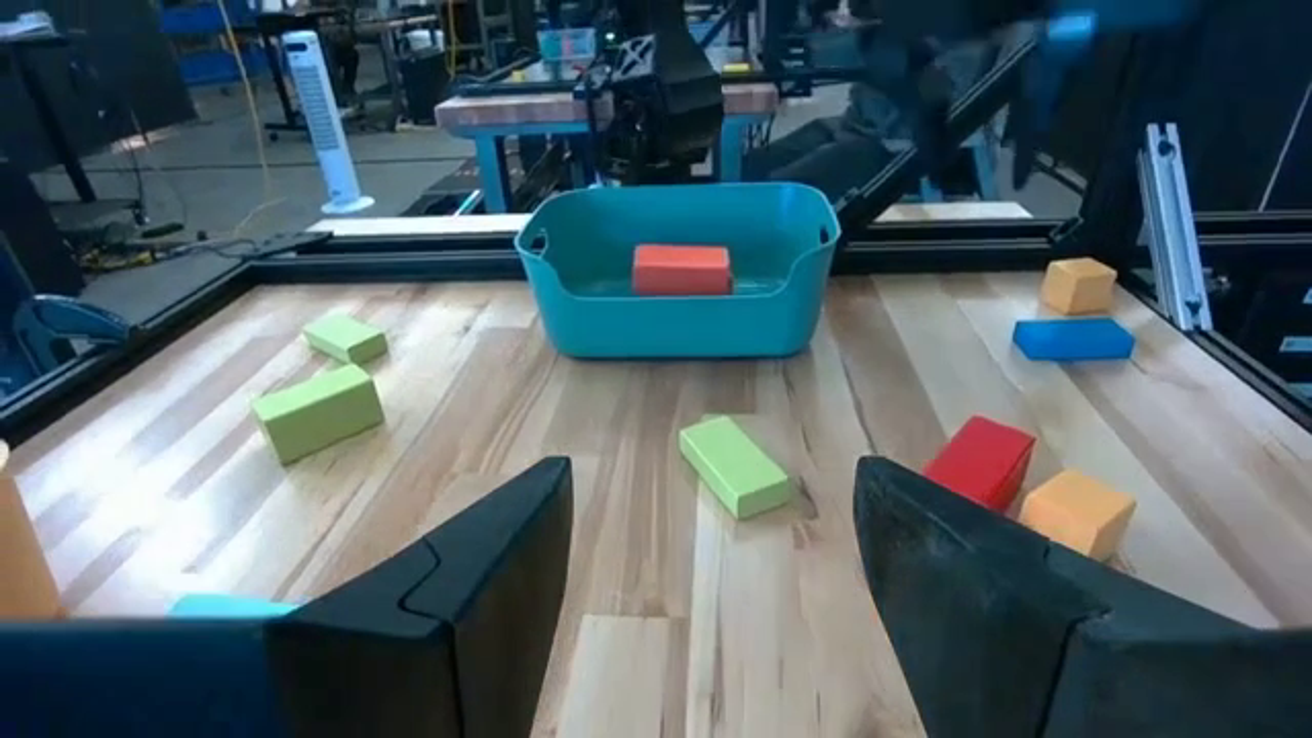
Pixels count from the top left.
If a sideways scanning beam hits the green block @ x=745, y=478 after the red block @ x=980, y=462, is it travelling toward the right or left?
Left
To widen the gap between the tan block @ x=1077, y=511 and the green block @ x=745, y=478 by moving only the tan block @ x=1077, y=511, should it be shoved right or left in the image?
Right
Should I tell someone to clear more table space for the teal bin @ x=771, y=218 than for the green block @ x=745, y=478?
Yes
